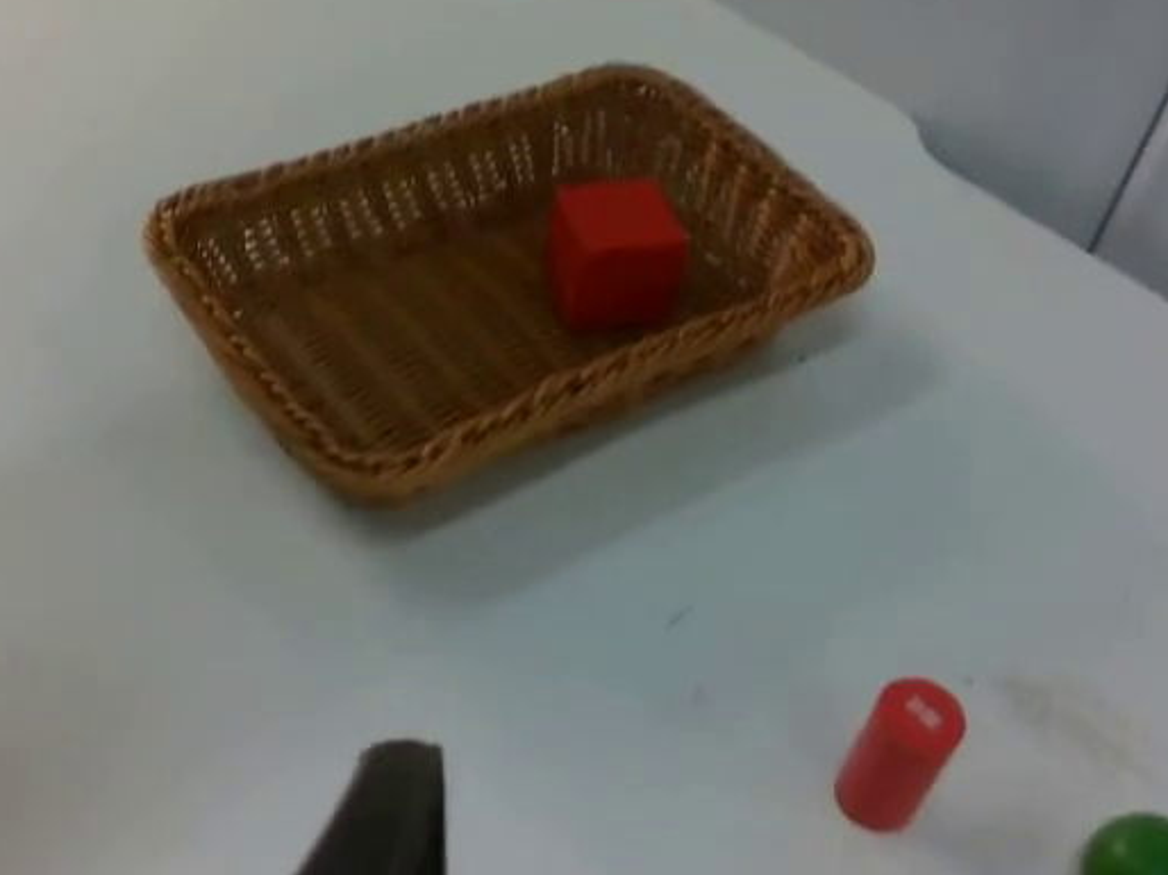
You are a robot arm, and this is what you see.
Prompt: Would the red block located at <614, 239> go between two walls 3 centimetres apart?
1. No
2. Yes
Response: 1.

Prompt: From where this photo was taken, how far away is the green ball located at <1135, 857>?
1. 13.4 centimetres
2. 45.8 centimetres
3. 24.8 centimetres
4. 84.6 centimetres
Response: 2.

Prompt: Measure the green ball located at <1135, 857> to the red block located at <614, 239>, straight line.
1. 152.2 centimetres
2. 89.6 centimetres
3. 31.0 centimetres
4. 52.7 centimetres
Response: 3.

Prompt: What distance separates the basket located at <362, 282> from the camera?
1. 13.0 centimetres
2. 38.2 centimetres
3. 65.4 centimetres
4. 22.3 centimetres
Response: 3.

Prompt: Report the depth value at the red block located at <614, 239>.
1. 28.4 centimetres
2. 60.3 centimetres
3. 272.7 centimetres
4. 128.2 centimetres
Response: 2.

